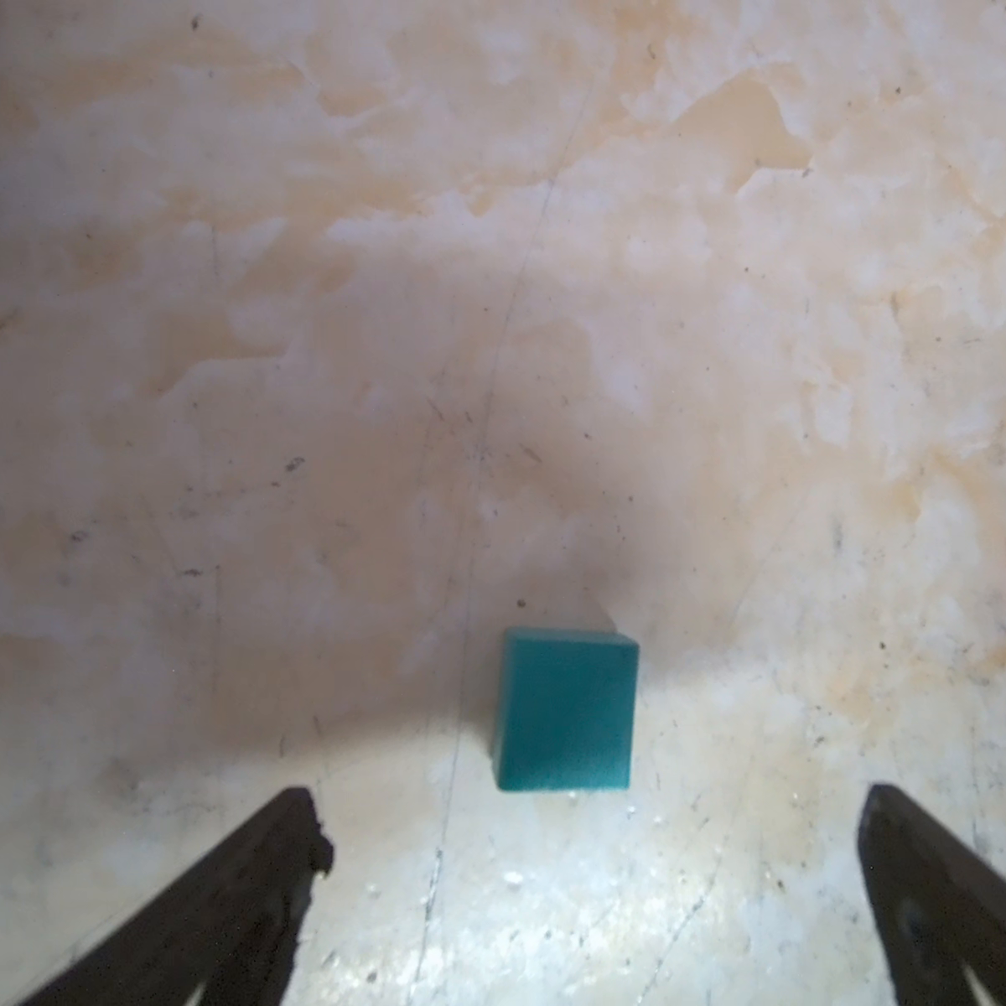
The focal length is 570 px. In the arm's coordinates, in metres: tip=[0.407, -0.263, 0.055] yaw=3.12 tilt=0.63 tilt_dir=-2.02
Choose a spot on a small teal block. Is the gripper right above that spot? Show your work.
Small teal block: pixel (567, 693)
Where the gripper would land: (546, 762)
Error right in the picture ~ 0.005 m
Error up in the picture ~ 0.013 m
Picture right, in the arm's axes = (cos(yaw), sin(yaw)) = (cos(3.12), sin(3.12)) = (-1.000, 0.022)
Picture up, in the arm's axes = (-sin(yaw), cos(yaw)) = (-0.022, -1.000)
Move = error right * picture right + error up * picture up = 0.005 * (-1.000, 0.022) + 0.013 * (-0.022, -1.000) = (-0.005, -0.013) m
Goal = tip + move = (0.407, -0.263) + (-0.005, -0.013) = (0.402, -0.276) m
Length of the move = sqrt((-0.005)**2 + (-0.013)**2) = 0.014 m
Lined up (within 0.02 m)? 0.014 < 0.02, so yes
